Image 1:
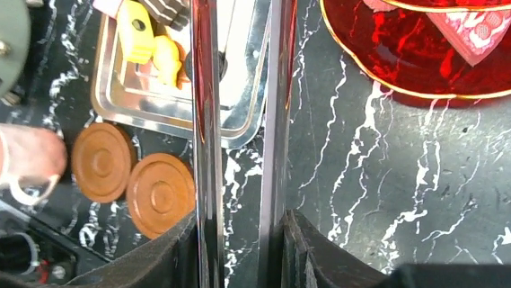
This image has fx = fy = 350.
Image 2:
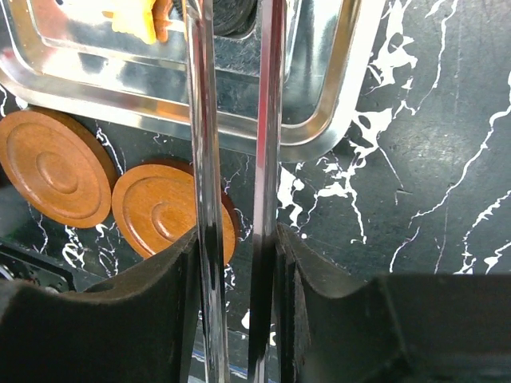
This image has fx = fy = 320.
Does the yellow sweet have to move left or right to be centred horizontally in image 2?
right
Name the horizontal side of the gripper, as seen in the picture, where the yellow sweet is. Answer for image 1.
left
